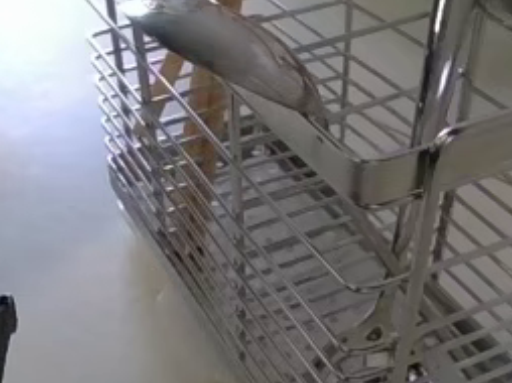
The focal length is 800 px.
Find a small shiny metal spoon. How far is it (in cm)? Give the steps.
Location: (206, 33)
Edges: (215, 74), (247, 18)
Size in the image = √((247 − 215)² + (74 − 18)²) = 64 px
True size ≈ 1.4 cm
Depth = focal length × true size ÷ size in the image = 800 × 1.4 ÷ 64 = 17.5 cm
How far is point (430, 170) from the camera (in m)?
0.161
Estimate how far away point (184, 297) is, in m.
0.336
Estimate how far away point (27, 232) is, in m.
0.381
